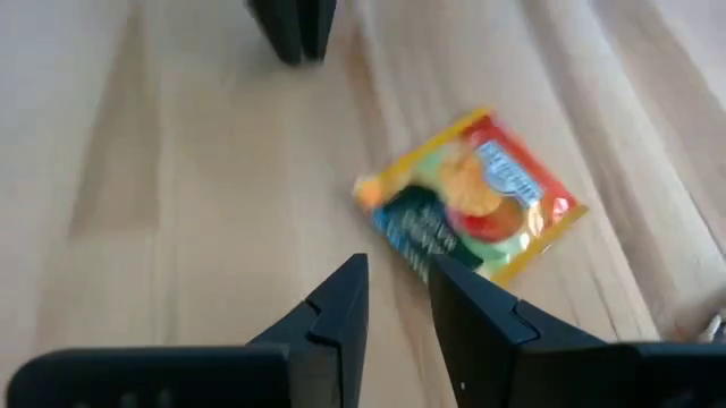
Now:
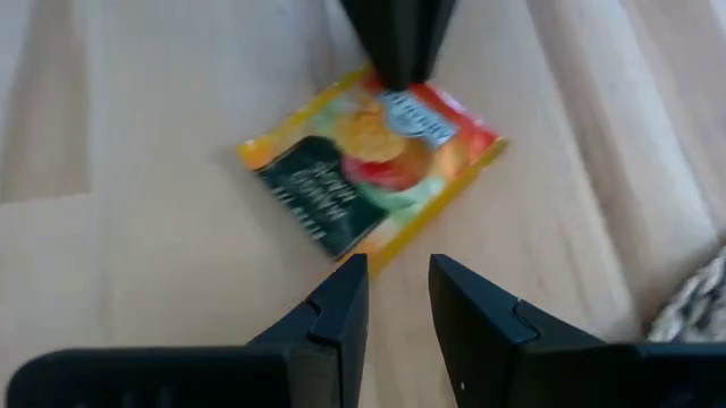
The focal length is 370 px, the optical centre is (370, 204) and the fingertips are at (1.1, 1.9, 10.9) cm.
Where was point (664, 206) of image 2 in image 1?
[679, 246]
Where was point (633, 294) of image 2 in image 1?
[661, 329]
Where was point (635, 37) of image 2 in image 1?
[639, 99]
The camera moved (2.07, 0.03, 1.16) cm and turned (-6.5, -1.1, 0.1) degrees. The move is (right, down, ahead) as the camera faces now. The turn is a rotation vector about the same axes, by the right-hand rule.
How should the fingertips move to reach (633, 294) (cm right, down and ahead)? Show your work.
Same point in image 1: (661, 329)
Lens distortion: small
Corrected for the turn = (661, 329) rotated by (6.5, 1.1, -0.1) degrees = (664, 285)
Parallax in x = 664 - 633 = 31 px
Pixels from centre = 664 - 370 = 294 px
Depth = (focal length * move right - pixels from centre * move ahead) / parallax = (370 * 2.07 - 294 * 1.16) / 31 = (765.9 - 341.04) / 31 = 424.86 / 31 = 13.7 cm
Right of the camera ≈ 9.9 cm
Down from the camera ≈ 3.4 cm
Offset = (right, down, depth) - fingertips = (9.9, 3.4, 13.7) - (1.1, 1.9, 10.9) = (8.8, 1.5, 2.8) cm
Between the fingers? no
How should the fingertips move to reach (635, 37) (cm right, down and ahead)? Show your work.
Same point in image 1: (639, 99)
Lens distortion: small
Corrected for the turn = (639, 99) rotated by (6.5, 1.1, -0.1) degrees = (661, 49)
Parallax in x = 661 - 635 = 26 px
Pixels from centre = 661 - 370 = 291 px
Depth = (focal length * move right - pixels from centre * move ahead) / parallax = (370 * 2.07 - 291 * 1.16) / 26 = (765.9 - 337.56) / 26 = 428.34 / 26 = 16.5 cm
Right of the camera ≈ 12.0 cm
Down from the camera ≈ -7.5 cm
Offset = (right, down, depth) - fingertips = (12.0, -7.5, 16.5) - (1.1, 1.9, 10.9) = (10.9, -9.4, 5.6) cm
Between the fingers? no
